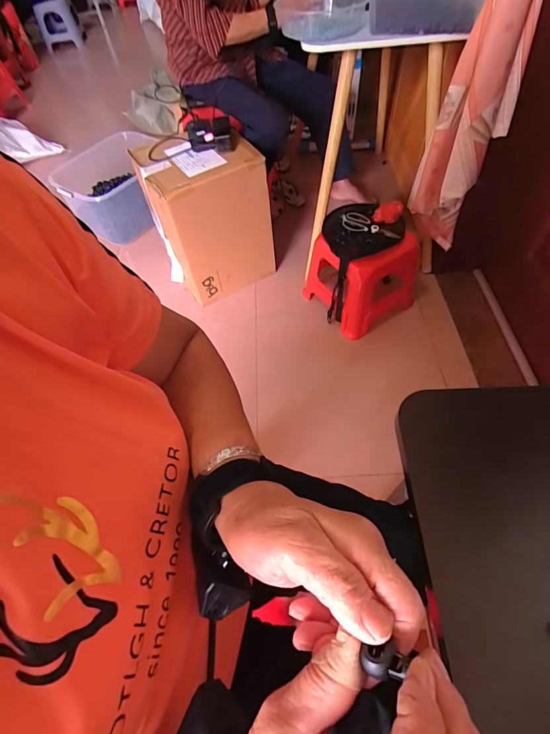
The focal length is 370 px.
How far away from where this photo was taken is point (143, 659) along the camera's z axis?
207mm

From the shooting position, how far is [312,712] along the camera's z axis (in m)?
0.163

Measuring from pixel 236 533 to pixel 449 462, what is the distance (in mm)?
415

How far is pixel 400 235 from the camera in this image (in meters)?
1.166

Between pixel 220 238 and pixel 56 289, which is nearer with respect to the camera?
pixel 56 289

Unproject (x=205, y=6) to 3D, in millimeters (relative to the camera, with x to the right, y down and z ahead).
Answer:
(-209, -1081, 1110)

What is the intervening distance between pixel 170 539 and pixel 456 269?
4.878ft

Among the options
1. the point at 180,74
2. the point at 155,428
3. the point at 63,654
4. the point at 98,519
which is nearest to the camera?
the point at 63,654

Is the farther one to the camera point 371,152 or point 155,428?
point 371,152

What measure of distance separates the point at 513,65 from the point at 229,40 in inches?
31.65

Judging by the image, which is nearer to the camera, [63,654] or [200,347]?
[63,654]

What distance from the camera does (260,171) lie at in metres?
1.130

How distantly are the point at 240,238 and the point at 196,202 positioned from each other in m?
0.206

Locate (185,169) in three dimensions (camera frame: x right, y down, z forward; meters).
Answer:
(-0.284, -0.626, 1.174)

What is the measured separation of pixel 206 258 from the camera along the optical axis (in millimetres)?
1301

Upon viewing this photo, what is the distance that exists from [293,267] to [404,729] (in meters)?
1.477

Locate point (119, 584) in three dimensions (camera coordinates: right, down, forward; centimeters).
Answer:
(-8.5, 11.9, 20.2)

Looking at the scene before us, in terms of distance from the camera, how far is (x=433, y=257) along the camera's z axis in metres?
1.396

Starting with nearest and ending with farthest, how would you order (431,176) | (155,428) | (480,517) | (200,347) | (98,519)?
(98,519)
(155,428)
(200,347)
(480,517)
(431,176)

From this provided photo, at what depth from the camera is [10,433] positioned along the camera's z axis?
0.582 feet

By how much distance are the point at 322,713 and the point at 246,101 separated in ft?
4.820

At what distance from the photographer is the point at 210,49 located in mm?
1184

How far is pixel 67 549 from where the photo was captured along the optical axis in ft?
0.607
